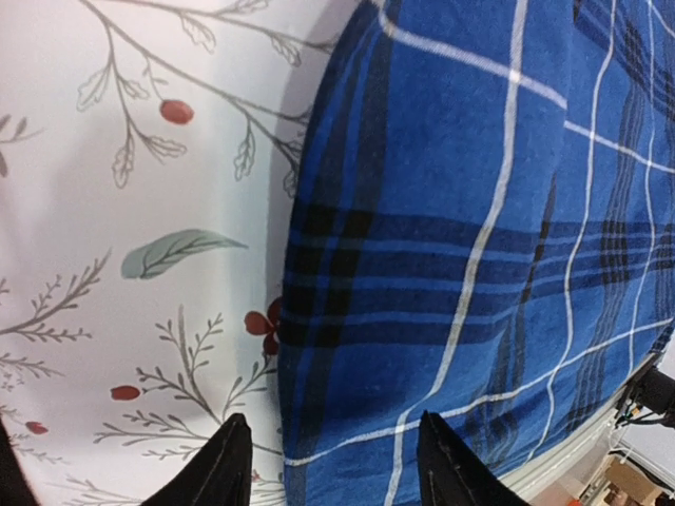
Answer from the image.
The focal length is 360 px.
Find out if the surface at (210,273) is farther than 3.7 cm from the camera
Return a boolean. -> True
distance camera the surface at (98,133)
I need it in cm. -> 6.7
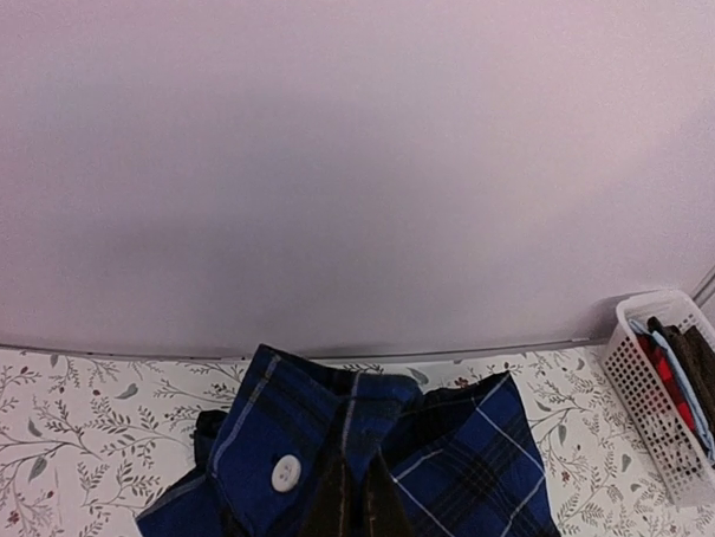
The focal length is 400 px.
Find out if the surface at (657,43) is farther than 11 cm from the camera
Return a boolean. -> True
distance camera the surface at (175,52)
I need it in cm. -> 20.9
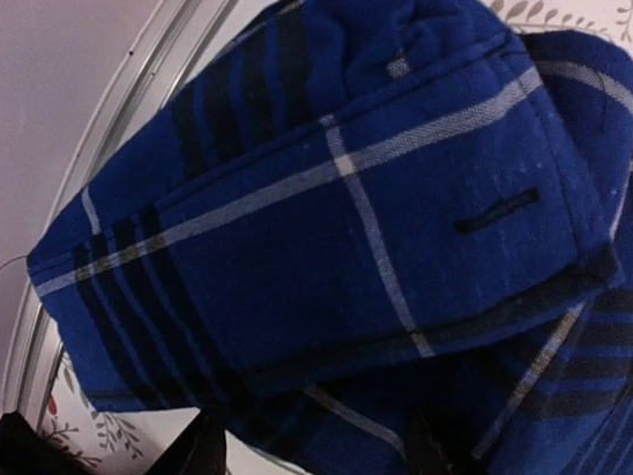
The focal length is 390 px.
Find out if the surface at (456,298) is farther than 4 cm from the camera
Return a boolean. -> True
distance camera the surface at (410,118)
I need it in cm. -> 6.5
